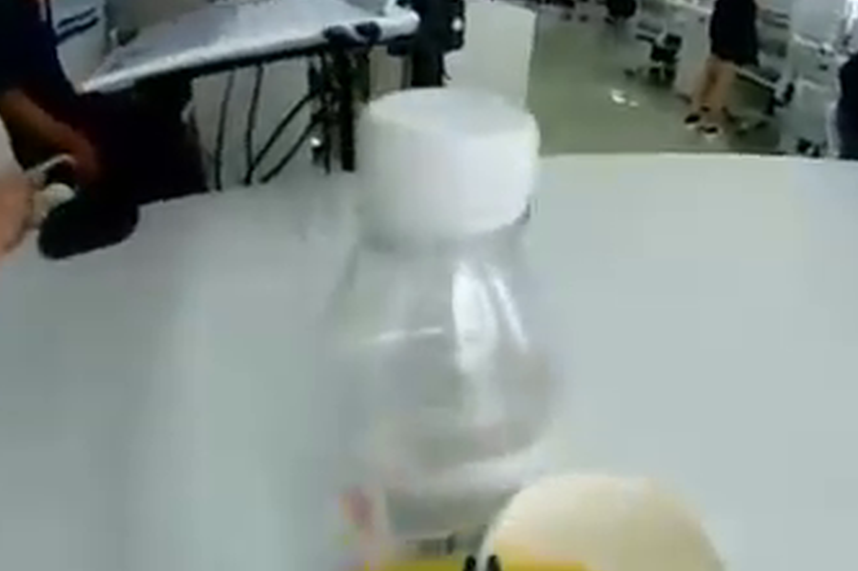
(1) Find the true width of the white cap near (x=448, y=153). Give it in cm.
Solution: Measured across, the white cap near (x=448, y=153) comes to 3.0 centimeters.
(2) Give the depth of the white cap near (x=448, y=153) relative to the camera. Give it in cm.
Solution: Looking through the camera, the white cap near (x=448, y=153) is about 8.4 centimeters away.
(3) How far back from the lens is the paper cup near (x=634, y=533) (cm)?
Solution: The camera sees the paper cup near (x=634, y=533) at a depth of 11.3 centimeters.
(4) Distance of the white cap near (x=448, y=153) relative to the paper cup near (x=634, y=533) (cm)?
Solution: The distance separating the paper cup near (x=634, y=533) and the white cap near (x=448, y=153) is roughly 9.1 centimeters.
